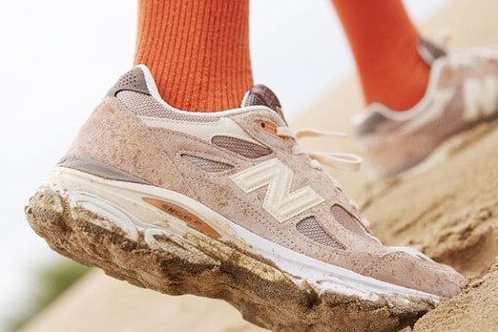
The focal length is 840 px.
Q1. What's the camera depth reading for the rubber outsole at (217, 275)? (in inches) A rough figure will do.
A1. 21 in

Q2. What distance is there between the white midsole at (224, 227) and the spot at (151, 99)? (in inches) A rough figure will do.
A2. 4 in

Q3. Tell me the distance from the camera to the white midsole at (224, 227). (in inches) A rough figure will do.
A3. 21 in

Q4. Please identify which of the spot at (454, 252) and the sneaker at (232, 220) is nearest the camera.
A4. the sneaker at (232, 220)

